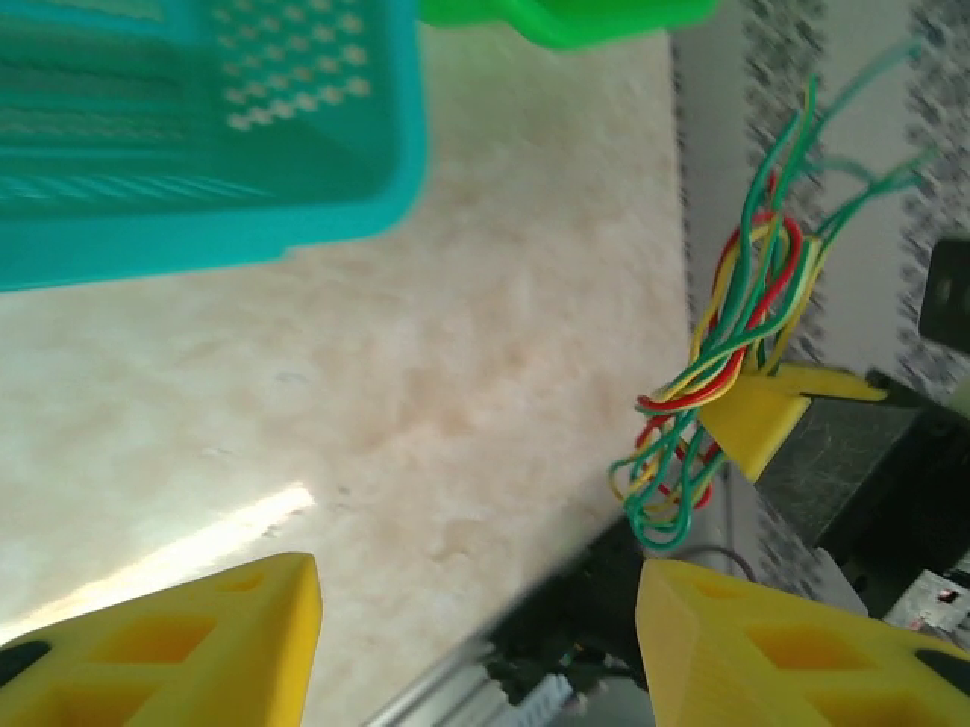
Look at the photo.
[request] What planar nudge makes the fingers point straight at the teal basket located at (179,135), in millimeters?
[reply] left 127, up 51
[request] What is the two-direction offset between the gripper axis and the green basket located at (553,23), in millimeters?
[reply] right 34, up 95
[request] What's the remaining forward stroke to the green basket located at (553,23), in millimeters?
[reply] 249
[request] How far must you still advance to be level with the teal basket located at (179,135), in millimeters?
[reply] 197
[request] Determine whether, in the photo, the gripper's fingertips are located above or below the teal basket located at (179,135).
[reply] below
